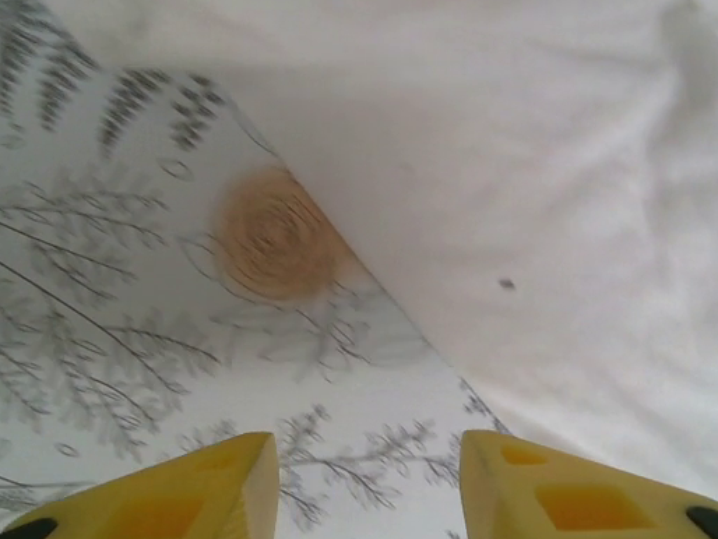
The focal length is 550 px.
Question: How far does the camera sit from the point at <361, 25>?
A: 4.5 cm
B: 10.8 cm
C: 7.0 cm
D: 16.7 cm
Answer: D: 16.7 cm

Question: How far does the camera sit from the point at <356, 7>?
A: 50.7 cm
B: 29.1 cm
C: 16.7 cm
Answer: C: 16.7 cm

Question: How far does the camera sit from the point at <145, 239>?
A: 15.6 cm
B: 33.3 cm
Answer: A: 15.6 cm

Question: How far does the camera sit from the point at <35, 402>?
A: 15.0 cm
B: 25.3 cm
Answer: A: 15.0 cm

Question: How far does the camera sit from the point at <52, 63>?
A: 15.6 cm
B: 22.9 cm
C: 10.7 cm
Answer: A: 15.6 cm

